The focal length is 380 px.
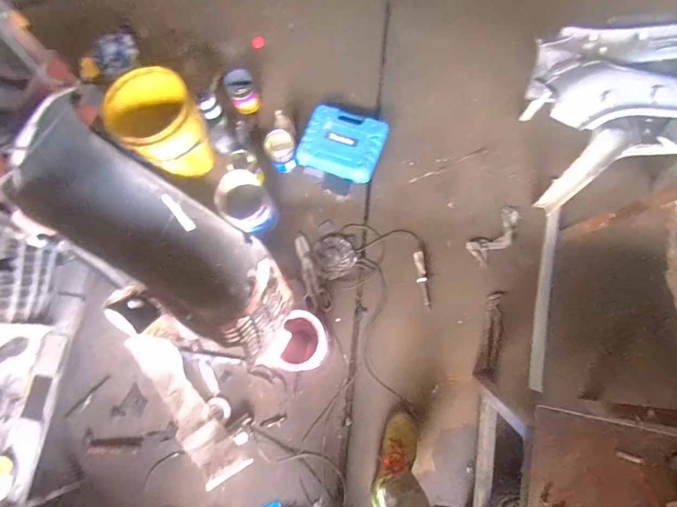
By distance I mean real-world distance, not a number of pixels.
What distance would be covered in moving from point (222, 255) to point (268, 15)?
1007mm

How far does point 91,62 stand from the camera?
1.325m

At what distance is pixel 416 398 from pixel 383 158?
855mm

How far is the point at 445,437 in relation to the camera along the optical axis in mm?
1151

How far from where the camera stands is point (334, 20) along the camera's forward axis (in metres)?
1.565

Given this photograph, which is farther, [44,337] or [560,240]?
[560,240]

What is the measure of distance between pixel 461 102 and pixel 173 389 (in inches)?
58.03

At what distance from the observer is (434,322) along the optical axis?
1219 millimetres

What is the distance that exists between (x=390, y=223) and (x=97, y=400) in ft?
3.610

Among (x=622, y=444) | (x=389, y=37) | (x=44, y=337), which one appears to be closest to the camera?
(x=622, y=444)

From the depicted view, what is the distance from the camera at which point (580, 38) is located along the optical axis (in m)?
0.970

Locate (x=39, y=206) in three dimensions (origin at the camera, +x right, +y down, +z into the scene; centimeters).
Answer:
(-97.6, -15.5, 123.4)

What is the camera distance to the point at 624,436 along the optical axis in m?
0.782

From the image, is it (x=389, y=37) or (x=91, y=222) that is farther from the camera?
(x=389, y=37)

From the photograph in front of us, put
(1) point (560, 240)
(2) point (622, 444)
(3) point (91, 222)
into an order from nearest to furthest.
(2) point (622, 444), (1) point (560, 240), (3) point (91, 222)

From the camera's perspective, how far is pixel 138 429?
3.842 ft

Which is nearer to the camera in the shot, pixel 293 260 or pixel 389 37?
pixel 293 260

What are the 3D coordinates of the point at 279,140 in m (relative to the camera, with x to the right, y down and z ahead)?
(-0.204, -0.388, 1.299)

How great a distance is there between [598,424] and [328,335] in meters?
0.724

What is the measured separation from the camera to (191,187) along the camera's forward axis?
1.367 metres

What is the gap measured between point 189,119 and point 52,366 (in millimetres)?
845

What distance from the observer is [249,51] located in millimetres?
1575

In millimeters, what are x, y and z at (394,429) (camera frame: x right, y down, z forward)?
(165, 519, 1112)
